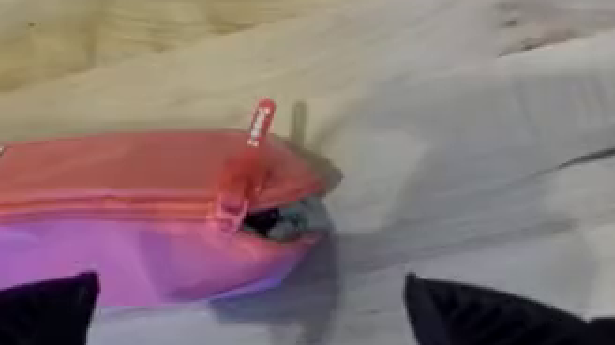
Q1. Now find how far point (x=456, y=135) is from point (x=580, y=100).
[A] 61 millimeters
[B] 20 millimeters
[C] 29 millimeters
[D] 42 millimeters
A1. A

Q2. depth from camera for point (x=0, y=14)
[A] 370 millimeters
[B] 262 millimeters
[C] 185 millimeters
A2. A

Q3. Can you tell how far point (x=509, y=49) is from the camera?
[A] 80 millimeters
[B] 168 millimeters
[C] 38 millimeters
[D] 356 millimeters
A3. D

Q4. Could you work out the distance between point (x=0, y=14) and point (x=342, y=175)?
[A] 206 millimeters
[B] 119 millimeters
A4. A

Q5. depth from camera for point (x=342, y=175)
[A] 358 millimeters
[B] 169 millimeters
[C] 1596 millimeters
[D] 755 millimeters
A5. A

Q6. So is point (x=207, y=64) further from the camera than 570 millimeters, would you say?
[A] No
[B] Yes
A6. A

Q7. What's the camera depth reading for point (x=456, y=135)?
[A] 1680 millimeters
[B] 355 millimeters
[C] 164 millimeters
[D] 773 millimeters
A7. B

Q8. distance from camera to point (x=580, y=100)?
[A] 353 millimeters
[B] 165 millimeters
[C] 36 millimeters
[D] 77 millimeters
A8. A

